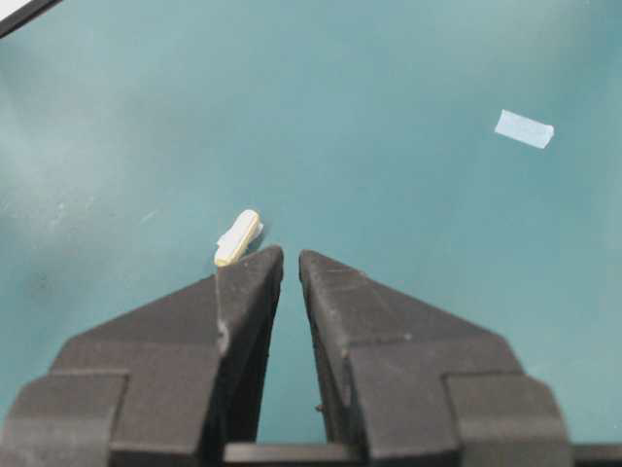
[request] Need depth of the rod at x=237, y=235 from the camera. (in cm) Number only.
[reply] 22.5
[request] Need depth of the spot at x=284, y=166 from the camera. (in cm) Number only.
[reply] 25.9
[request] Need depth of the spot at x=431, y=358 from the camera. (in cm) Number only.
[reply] 8.6
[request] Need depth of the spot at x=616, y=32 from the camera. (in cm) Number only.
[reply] 38.1
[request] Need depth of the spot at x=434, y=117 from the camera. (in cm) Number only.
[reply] 29.9
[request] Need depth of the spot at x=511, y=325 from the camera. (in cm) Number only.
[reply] 23.8
